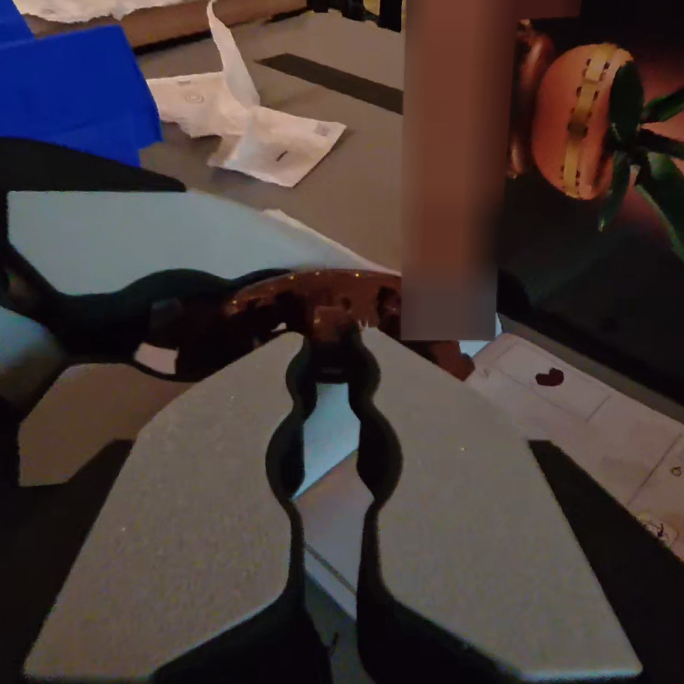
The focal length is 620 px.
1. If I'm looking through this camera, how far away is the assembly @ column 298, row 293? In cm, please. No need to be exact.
14 centimeters
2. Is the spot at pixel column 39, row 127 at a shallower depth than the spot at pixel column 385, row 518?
no
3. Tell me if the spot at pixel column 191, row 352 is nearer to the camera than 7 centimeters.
no
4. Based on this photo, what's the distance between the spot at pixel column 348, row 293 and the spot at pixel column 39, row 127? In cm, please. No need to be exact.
33 centimeters
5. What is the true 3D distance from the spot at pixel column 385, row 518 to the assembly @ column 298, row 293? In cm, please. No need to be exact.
7 centimeters
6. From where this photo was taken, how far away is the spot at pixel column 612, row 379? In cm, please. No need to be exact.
31 centimeters
